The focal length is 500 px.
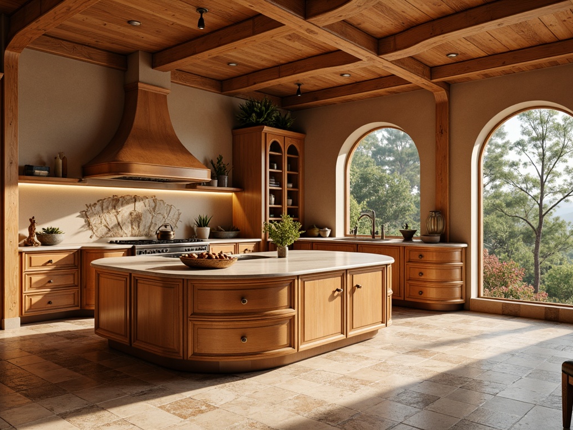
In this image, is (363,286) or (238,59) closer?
(363,286)

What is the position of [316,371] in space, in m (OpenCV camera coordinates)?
(0.23, 1.22, 3.92)

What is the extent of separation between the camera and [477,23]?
4830 mm

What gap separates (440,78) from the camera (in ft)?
22.0

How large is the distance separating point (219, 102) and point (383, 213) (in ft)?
18.1

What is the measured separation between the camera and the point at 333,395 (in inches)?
133

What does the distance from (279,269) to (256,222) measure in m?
3.91

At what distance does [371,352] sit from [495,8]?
11.0 ft

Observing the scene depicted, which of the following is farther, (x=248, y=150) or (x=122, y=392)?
(x=248, y=150)

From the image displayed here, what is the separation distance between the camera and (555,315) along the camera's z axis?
6.11 meters

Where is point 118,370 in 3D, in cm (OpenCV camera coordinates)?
(-130, 121, 384)

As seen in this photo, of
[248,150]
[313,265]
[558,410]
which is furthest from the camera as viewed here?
[248,150]

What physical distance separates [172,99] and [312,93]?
2351 millimetres

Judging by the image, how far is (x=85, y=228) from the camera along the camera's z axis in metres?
6.25

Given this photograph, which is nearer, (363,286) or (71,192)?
(363,286)

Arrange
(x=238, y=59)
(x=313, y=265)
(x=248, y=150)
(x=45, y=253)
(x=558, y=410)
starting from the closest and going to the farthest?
(x=558, y=410) < (x=313, y=265) < (x=45, y=253) < (x=238, y=59) < (x=248, y=150)

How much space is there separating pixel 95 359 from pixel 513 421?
10.3ft

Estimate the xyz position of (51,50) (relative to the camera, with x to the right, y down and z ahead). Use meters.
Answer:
(-2.75, -1.93, 5.76)

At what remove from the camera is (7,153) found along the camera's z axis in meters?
5.18

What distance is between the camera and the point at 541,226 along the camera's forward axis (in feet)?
29.0

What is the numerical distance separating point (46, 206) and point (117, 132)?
1314mm

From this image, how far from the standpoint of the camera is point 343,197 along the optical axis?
856 cm

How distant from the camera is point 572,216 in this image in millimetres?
8471
